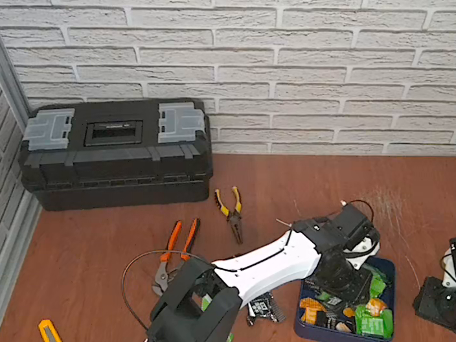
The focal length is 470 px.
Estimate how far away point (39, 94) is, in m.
1.119
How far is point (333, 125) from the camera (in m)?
1.200
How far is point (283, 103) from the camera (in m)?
1.151
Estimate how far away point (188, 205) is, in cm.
112.6
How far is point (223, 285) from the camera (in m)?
0.598
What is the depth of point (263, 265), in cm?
64.8
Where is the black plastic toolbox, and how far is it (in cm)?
(141, 151), 100.2 cm
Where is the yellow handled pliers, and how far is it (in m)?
(226, 210), 1.108 m
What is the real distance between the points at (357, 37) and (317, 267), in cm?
56.2
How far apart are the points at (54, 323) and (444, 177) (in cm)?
97.9
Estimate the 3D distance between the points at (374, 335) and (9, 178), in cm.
88.6
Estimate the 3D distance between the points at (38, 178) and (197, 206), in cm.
35.5
